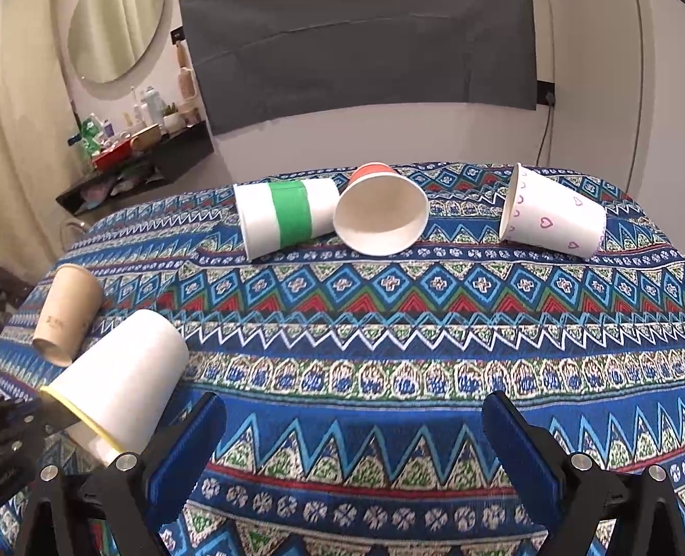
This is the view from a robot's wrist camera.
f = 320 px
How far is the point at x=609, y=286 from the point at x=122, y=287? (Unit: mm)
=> ~495mm
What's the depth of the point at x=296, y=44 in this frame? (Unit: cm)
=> ~81cm
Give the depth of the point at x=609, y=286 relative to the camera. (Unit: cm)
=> ~20cm
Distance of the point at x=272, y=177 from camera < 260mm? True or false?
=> false
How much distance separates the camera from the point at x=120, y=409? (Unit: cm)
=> ~13cm
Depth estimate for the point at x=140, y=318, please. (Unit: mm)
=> ~173mm
